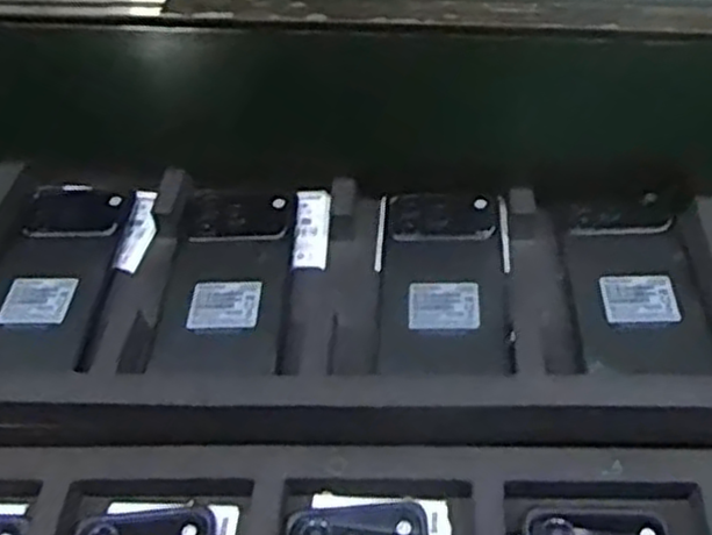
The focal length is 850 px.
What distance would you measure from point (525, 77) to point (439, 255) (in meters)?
0.386

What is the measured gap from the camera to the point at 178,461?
0.469 m

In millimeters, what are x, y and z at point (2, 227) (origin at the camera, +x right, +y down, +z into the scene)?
(-228, -26, 562)

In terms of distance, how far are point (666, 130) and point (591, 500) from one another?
1.575 feet

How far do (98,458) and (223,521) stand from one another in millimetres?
76

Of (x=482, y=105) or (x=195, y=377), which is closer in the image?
(x=195, y=377)

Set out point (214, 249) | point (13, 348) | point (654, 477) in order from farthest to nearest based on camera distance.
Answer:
point (214, 249), point (13, 348), point (654, 477)

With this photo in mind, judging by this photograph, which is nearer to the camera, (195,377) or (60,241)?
(195,377)

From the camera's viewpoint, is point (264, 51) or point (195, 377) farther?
point (264, 51)

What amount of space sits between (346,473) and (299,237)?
0.167 metres

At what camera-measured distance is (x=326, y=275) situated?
537 mm

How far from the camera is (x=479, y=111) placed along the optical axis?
860 millimetres

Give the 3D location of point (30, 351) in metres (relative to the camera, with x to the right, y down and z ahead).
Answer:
(-0.185, 0.048, 0.494)

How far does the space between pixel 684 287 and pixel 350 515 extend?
232mm

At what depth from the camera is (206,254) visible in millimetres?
546

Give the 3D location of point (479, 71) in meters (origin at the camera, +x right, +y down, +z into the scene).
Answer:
(0.124, -0.197, 0.856)

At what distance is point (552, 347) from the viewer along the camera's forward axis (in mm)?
470

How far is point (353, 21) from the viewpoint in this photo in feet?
2.874

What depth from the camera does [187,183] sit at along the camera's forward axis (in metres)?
0.587

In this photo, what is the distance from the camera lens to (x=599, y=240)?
0.529 meters

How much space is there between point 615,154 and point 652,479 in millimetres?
457

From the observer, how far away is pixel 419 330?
0.490 m

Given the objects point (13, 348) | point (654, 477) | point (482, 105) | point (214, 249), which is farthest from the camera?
point (482, 105)
